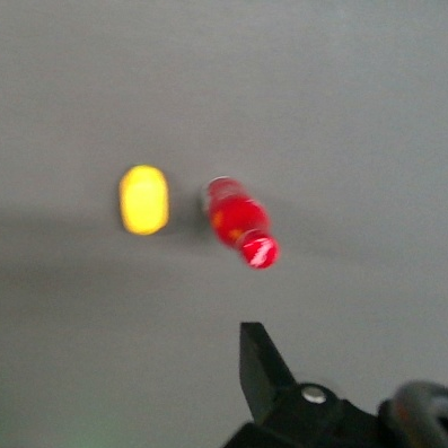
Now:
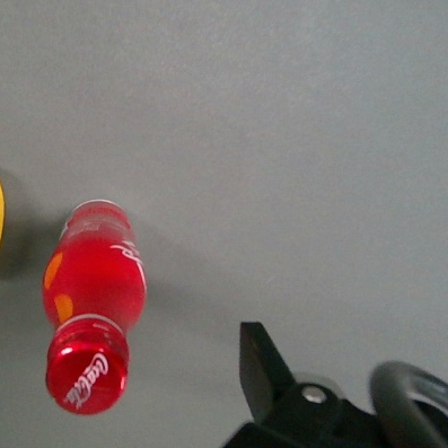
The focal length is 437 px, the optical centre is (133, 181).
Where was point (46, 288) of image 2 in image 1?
[218, 227]
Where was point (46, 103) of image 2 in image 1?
[178, 125]
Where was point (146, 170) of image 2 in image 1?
[243, 155]
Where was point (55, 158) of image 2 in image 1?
[188, 157]
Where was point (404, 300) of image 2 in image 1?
[426, 211]
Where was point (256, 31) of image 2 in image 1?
[301, 57]
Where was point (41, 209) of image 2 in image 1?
[183, 188]
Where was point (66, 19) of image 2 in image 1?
[182, 74]
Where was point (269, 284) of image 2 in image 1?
[331, 214]
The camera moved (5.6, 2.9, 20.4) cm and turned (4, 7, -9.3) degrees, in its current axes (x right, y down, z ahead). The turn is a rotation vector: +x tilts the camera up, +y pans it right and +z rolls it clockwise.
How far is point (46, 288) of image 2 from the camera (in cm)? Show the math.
Match in image 1: (218, 227)
Lens distortion: small
Without the rotation = (218, 227) rotated by (-4, -7, 9.3) degrees = (154, 266)
Shift in x = 154 - 46 = 108 px
Pixels from centre = 154 - 133 = 21 px
Depth = (focal length * move right - pixels from centre * move ahead) / shift = (437 * 5.6 - 21 * 20.4) / 108 = (2447.2 - 428.4) / 108 = 2018.8 / 108 = 18.7 cm
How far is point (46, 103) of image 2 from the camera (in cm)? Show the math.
Match in image 1: (178, 125)
Lens distortion: small
Without the rotation = (178, 125) rotated by (-4, -7, 9.3) degrees = (130, 160)
Shift in x = 130 - 46 = 84 px
Pixels from centre = 130 - 133 = -3 px
Depth = (focal length * move right - pixels from centre * move ahead) / shift = (437 * 5.6 - (-3) * 20.4) / 84 = (2447.2 - (-61.2)) / 84 = 2508.4 / 84 = 29.9 cm
